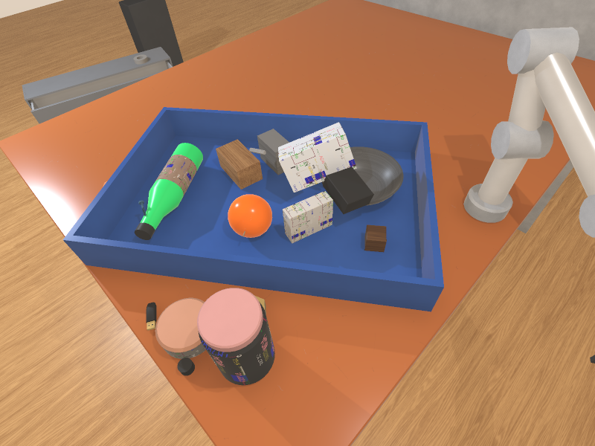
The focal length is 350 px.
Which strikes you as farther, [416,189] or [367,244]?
[416,189]

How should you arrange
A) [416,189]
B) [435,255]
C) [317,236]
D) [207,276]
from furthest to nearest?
[416,189]
[317,236]
[207,276]
[435,255]

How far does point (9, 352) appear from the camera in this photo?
1.27 m

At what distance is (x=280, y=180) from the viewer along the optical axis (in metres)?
0.75

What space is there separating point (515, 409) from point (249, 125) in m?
1.15

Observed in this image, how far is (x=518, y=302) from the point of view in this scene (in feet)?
4.29

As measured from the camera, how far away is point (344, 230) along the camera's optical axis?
0.65 meters

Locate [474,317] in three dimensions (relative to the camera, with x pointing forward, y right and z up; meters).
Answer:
(1.277, 0.645, -0.345)

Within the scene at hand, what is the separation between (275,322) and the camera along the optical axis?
0.55 m

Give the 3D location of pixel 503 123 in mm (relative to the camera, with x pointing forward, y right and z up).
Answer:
(544, 320, 155)

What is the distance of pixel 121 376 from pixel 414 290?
1.12 m

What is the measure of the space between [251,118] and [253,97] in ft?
0.72

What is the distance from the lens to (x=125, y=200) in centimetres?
70.8

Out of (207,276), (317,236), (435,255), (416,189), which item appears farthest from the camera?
(416,189)

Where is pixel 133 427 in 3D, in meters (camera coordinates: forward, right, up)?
(1.099, -0.513, -0.639)

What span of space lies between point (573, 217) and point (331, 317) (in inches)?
61.20

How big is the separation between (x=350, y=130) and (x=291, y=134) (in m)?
0.14

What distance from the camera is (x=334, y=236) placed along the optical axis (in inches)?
25.48

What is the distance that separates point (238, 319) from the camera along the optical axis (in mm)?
408

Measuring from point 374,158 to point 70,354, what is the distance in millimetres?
1263

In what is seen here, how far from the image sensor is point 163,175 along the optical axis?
2.263 ft

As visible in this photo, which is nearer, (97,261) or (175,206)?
(97,261)

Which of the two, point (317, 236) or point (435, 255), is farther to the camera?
point (317, 236)
